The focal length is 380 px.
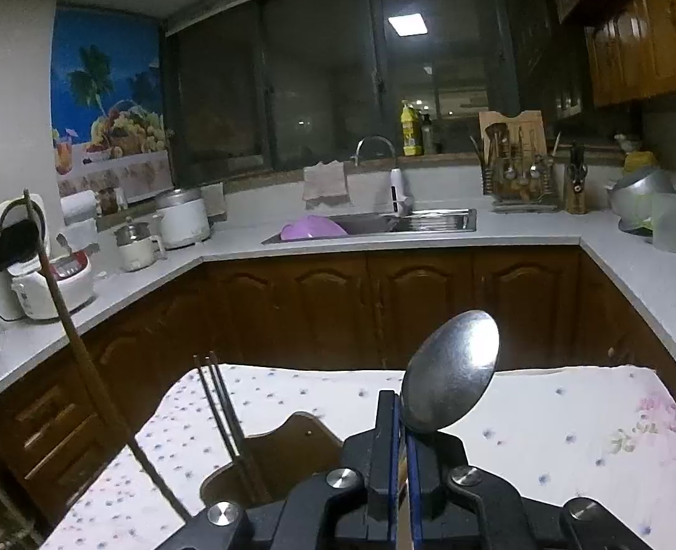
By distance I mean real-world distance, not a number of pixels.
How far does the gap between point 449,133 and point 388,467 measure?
1831mm

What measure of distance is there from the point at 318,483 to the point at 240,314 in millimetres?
1564

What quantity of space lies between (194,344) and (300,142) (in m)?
1.185

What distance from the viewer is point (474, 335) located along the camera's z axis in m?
0.093

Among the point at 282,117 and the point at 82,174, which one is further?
the point at 282,117

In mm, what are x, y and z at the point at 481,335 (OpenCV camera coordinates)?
(36, 15, 92)

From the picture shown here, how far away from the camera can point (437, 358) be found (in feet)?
0.321

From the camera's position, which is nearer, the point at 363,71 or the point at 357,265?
the point at 357,265

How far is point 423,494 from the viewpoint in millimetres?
71

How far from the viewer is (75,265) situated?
107.9 centimetres

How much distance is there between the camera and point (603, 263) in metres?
0.805

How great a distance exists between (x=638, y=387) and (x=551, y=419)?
150 millimetres

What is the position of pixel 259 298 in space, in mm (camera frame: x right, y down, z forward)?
(-317, 89, 1520)

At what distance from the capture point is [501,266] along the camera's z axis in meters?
1.162

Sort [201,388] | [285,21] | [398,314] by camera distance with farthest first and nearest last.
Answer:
[285,21]
[398,314]
[201,388]

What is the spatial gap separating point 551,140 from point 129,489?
1.746m

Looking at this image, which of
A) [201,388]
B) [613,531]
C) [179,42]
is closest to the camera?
[613,531]

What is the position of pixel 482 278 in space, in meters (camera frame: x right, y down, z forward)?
(0.472, 0.009, 1.196)

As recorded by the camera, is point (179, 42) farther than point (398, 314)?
Yes

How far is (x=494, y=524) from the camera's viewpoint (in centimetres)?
5.7

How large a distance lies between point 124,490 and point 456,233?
45.61 inches

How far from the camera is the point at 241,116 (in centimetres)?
209.1

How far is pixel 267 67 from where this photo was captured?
6.422 feet
